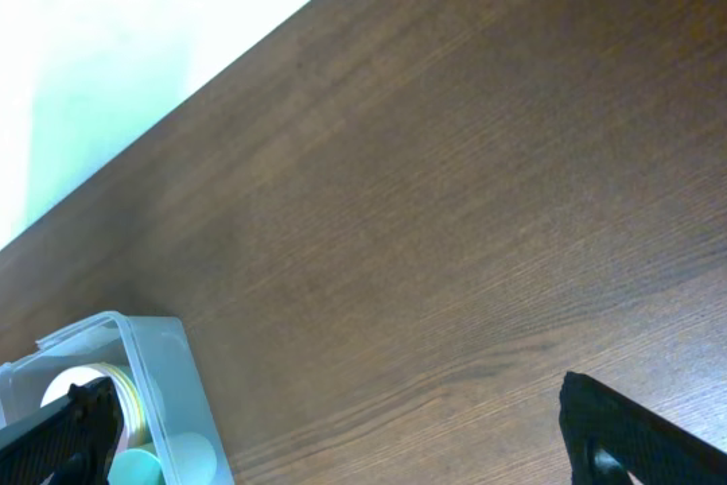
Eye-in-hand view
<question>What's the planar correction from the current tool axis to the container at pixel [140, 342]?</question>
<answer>Left 17.6 centimeters / down 18.0 centimeters</answer>
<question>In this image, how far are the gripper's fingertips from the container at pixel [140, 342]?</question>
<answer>About 35.6 centimeters</answer>
